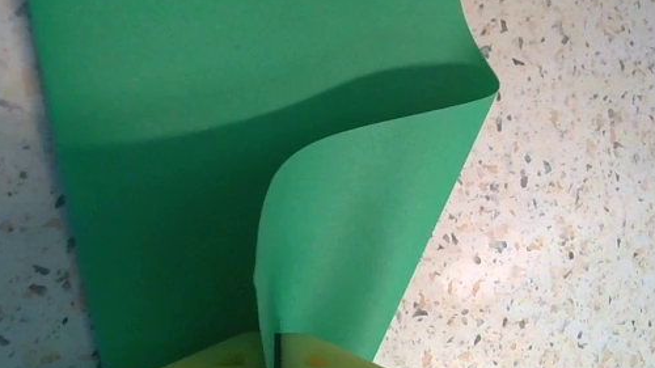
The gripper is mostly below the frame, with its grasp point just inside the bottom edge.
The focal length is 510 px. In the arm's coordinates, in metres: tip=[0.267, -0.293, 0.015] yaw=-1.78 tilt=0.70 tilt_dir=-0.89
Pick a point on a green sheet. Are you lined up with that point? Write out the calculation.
Green sheet: at (256, 47)
Spot straight below the gripper: (263, 352)
Offset right in the picture ≈ -0.002 m
Offset up in the picture ≈ 0.059 m
Picture right, in the arm's axes = (cos(yaw), sin(yaw)) = (cos(-1.78), sin(-1.78)) = (-0.208, -0.978)
Picture up, in the arm's axes = (-sin(yaw), cos(yaw)) = (0.978, -0.208)
Move = offset right * picture right + offset up * picture up = -0.002 * (-0.208, -0.978) + 0.059 * (0.978, -0.208) = (0.058, -0.010) m
Target = tip + move = (0.267, -0.293) + (0.058, -0.010) = (0.325, -0.303) m
Distance to move = sqrt(0.058^2 + (-0.010)^2) = 0.059 m
Lined up (within 0.02 m)? 0.059 >= 0.02, so no
